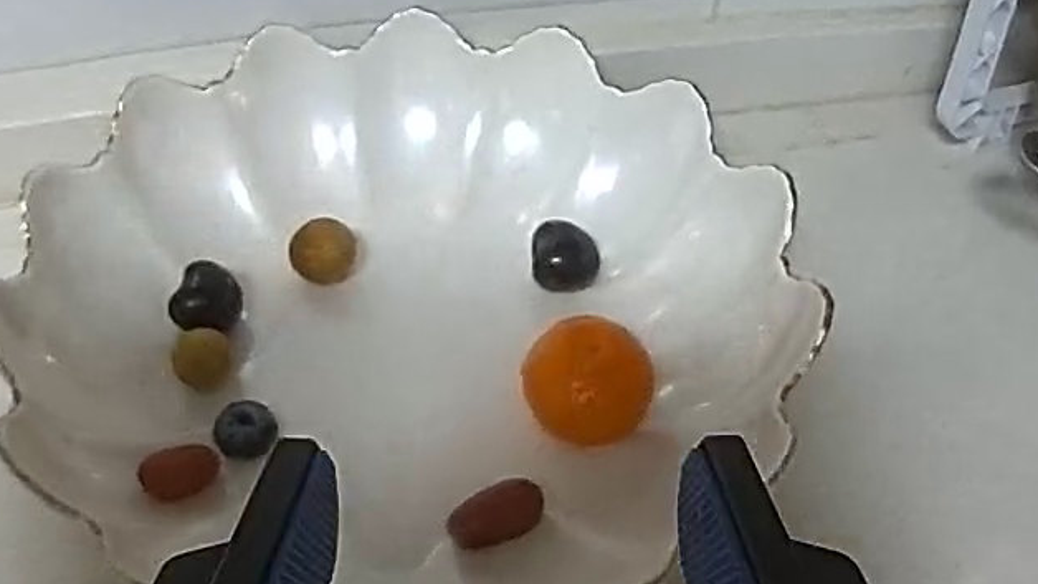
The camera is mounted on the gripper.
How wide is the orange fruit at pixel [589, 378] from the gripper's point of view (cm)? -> 4.5
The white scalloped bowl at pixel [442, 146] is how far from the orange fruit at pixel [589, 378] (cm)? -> 14.2
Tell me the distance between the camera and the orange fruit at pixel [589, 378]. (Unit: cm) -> 33.5
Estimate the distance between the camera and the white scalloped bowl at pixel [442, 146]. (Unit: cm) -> 43.8
